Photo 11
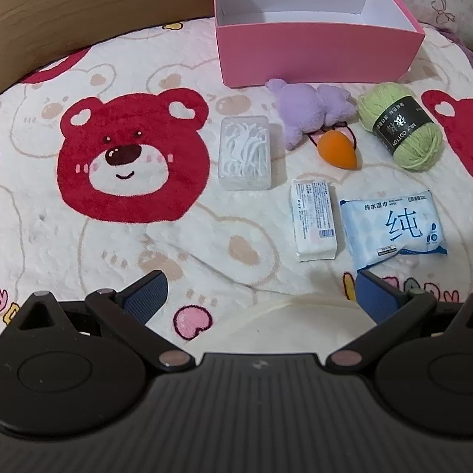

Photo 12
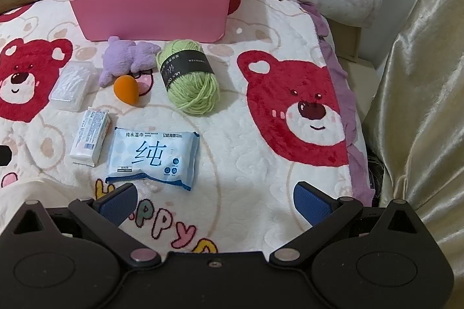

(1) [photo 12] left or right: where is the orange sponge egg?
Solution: left
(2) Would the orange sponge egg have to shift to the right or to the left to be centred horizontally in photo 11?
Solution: left
